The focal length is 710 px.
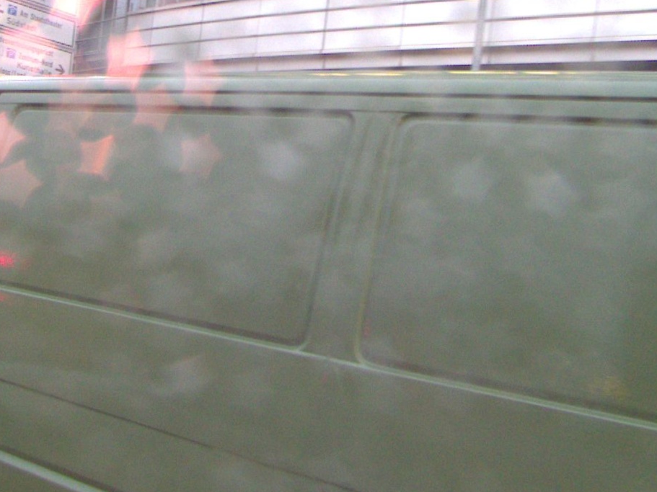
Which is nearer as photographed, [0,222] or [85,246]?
[85,246]

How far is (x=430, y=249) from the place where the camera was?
1.35 metres

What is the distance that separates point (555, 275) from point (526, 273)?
0.51 feet

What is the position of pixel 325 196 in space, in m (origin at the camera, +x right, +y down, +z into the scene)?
(-0.01, -0.10, 1.44)

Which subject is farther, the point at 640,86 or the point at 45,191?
the point at 45,191

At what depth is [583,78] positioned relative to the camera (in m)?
1.51

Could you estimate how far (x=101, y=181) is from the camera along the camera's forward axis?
1905 millimetres

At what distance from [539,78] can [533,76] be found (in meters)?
0.02

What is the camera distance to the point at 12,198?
1979 millimetres

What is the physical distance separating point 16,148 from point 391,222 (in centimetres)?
123

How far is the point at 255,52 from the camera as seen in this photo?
1.77 m

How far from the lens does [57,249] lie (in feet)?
5.91

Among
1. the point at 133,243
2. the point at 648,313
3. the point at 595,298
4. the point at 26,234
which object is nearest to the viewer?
the point at 595,298

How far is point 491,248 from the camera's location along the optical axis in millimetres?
1313

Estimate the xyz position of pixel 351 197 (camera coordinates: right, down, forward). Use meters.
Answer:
(0.05, -0.11, 1.62)

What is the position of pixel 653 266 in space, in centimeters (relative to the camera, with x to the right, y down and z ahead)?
(52, 3, 122)

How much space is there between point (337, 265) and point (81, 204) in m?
0.74

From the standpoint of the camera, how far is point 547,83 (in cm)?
145

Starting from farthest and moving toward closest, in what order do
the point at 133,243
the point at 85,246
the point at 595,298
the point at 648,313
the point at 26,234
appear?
the point at 26,234
the point at 85,246
the point at 133,243
the point at 648,313
the point at 595,298

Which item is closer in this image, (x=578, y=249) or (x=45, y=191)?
(x=578, y=249)

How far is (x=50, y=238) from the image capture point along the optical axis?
1893 millimetres

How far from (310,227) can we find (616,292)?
0.56 metres

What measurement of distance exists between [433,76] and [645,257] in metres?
0.61
